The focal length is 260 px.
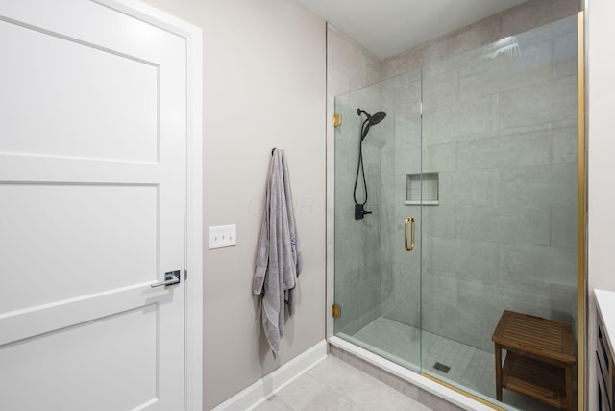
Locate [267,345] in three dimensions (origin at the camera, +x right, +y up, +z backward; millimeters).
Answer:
(-252, -879, -1637)

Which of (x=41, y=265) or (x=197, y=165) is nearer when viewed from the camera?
(x=41, y=265)

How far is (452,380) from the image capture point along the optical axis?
157 centimetres

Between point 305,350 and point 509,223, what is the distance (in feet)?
5.39

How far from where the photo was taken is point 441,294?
2037 millimetres

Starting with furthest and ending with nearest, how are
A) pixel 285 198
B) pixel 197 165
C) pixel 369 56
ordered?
1. pixel 369 56
2. pixel 285 198
3. pixel 197 165

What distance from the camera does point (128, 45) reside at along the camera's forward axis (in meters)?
1.10

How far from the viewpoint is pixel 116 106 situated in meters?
1.09

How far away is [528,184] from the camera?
5.18ft

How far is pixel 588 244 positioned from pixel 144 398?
2.06m

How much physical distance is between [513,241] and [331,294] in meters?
1.32

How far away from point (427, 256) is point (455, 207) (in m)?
0.44

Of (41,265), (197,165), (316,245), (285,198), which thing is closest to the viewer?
(41,265)

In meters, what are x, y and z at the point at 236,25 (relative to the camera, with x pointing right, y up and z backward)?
(-0.39, 1.00, -1.44)

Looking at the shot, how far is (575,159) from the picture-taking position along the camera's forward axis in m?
1.33

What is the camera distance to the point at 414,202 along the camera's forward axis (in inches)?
74.5

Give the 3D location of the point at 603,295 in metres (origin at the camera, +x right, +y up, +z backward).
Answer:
(1.18, -0.36, -1.03)

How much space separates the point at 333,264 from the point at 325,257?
119 mm

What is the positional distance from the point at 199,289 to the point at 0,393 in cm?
69

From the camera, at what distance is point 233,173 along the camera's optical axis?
144 centimetres

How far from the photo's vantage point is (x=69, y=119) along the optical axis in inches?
39.1

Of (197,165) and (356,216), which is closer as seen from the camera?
(197,165)

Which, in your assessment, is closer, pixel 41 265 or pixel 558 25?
pixel 41 265
